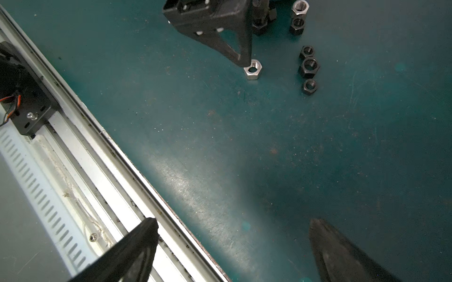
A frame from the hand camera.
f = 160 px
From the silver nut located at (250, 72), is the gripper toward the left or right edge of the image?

left

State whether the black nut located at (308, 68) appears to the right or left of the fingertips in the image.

right

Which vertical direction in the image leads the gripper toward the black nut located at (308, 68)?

up

